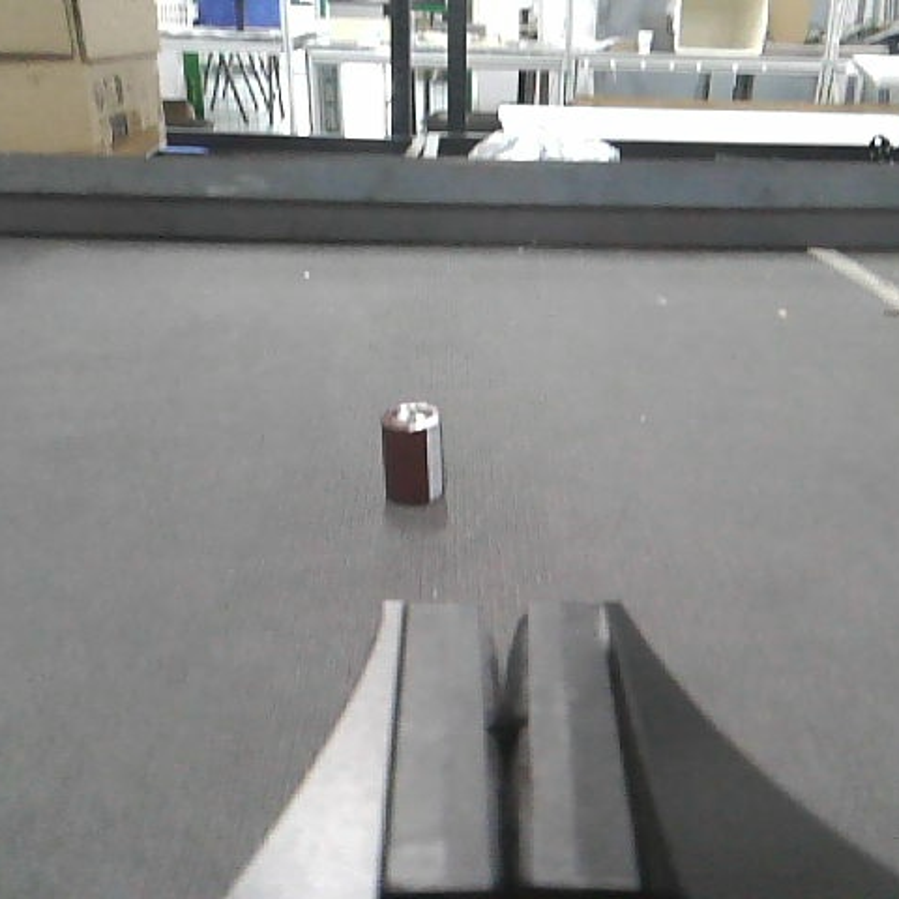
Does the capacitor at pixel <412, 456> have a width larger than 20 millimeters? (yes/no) Yes
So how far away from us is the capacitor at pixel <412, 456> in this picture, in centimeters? 46 centimeters
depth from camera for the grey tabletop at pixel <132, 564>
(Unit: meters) 0.43 meters
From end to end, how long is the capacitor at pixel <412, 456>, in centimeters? 5 centimeters
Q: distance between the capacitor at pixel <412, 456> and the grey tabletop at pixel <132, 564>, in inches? 5 inches
